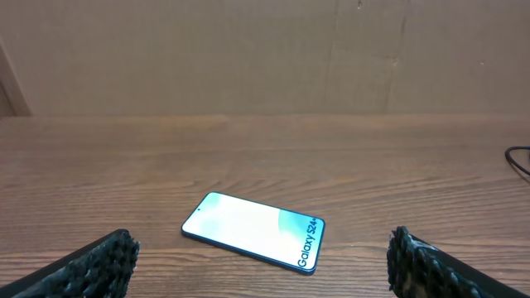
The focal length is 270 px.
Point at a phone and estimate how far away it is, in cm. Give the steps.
Pixel: (275, 235)
Edges: (195, 209), (319, 248)
Size in the image = √((319 − 195)² + (248 − 209)²) = 130 px
Physical size ≈ 15.6 cm
Depth = focal length × physical size / size in the image = 270 × 15.6 / 130 = 32.4 cm
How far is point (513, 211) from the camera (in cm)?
34.9
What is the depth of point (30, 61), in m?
0.55
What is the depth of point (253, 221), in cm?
32.0
